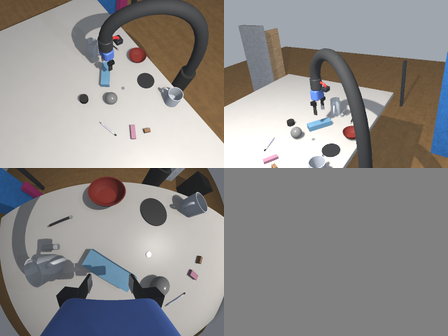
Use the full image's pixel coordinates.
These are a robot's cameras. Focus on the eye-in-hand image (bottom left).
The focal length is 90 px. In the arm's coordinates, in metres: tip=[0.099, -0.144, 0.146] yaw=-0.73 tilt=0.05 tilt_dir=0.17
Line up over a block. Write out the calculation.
Block: at (107, 270)
Where the gripper would land: (109, 269)
Error right in the picture ≈ -0.005 m
Error up in the picture ≈ -0.002 m
Picture right, in the arm's axes = (cos(yaw), sin(yaw)) = (cos(-0.73), sin(-0.73)) = (0.745, -0.667)
Picture up, in the arm's axes = (-sin(yaw), cos(yaw)) = (0.667, 0.745)
Move = error right × picture right + error up × picture up = -0.005 × (0.745, -0.667) + (-0.002) × (0.667, 0.745) = (-0.005, 0.002) m
Target = tip + move = (0.099, -0.144) + (-0.005, 0.002) = (0.094, -0.142) m
Distance to move = √((-0.005)² + 0.002²) = 0.005 m
Lined up before moving (within 0.02 m)? 0.005 < 0.02, so yes
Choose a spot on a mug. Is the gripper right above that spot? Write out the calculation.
Mug: at (46, 272)
Where the gripper would land: (109, 269)
Error right in the picture ≈ -0.141 m
Error up in the picture ≈ 0.003 m
Picture right, in the arm's axes = (cos(yaw), sin(yaw)) = (cos(-0.73), sin(-0.73)) = (0.745, -0.667)
Picture up, in the arm's axes = (-sin(yaw), cos(yaw)) = (0.667, 0.745)
Move = error right × picture right + error up × picture up = -0.141 × (0.745, -0.667) + 0.003 × (0.667, 0.745) = (-0.103, 0.096) m
Target = tip + move = (0.099, -0.144) + (-0.103, 0.096) = (-0.004, -0.048) m
Distance to move = √((-0.103)² + 0.096²) = 0.141 m
Lined up (within 0.02 m)? 0.141 ≥ 0.02, so no
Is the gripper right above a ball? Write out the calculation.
Ball: at (160, 284)
Where the gripper would land: (109, 269)
Error right in the picture ≈ 0.139 m
Error up in the picture ≈ -0.042 m
Picture right, in the arm's axes = (cos(yaw), sin(yaw)) = (cos(-0.73), sin(-0.73)) = (0.745, -0.667)
Picture up, in the arm's axes = (-sin(yaw), cos(yaw)) = (0.667, 0.745)
Move = error right × picture right + error up × picture up = 0.139 × (0.745, -0.667) + (-0.042) × (0.667, 0.745) = (0.076, -0.124) m
Target = tip + move = (0.099, -0.144) + (0.076, -0.124) = (0.175, -0.268) m
Distance to move = √(0.076² + (-0.124)²) = 0.145 m
Lined up (within 0.02 m)? 0.145 ≥ 0.02, so no
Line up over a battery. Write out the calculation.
Battery: at (50, 247)
Where the gripper would land: (109, 269)
Error right in the picture ≈ -0.177 m
Error up in the picture ≈ 0.057 m
Picture right, in the arm's axes = (cos(yaw), sin(yaw)) = (cos(-0.73), sin(-0.73)) = (0.745, -0.667)
Picture up, in the arm's axes = (-sin(yaw), cos(yaw)) = (0.667, 0.745)
Move = error right × picture right + error up × picture up = -0.177 × (0.745, -0.667) + 0.057 × (0.667, 0.745) = (-0.094, 0.161) m
Target = tip + move = (0.099, -0.144) + (-0.094, 0.161) = (0.005, 0.017) m
Distance to move = √((-0.094)² + 0.161²) = 0.186 m
Lined up before moving (within 0.02 m)? 0.186 ≥ 0.02, so no
